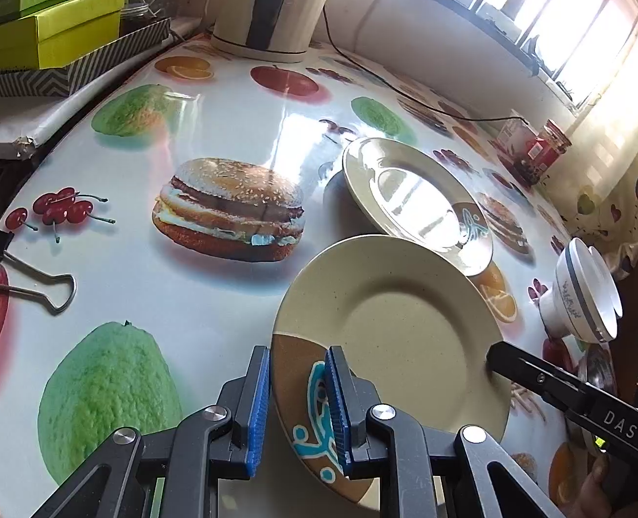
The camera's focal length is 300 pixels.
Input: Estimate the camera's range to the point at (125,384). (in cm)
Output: 10.5 centimetres
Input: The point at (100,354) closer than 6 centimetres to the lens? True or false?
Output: false
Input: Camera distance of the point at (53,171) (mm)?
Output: 144 millimetres
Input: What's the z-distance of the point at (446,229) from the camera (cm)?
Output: 23.6 centimetres
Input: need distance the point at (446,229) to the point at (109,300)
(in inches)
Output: 9.6 inches
